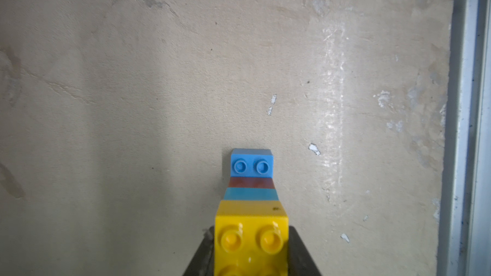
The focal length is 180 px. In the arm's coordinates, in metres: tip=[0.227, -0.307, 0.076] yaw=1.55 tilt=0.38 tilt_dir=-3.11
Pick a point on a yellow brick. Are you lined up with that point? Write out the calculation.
Yellow brick: at (251, 259)
Where the gripper would land: (254, 235)
Offset right in the picture ≈ -0.001 m
Offset up in the picture ≈ 0.004 m
Picture right, in the arm's axes = (cos(yaw), sin(yaw)) = (cos(1.55), sin(1.55)) = (0.021, 1.000)
Picture up, in the arm's axes = (-sin(yaw), cos(yaw)) = (-1.000, 0.021)
Move = offset right · picture right + offset up · picture up = -0.001 · (0.021, 1.000) + 0.004 · (-1.000, 0.021) = (-0.004, -0.001) m
Target = tip + move = (0.227, -0.307) + (-0.004, -0.001) = (0.223, -0.308) m
Distance to move = √((-0.004)² + (-0.001)²) = 0.004 m
Lined up (within 0.02 m)? 0.004 < 0.02, so yes
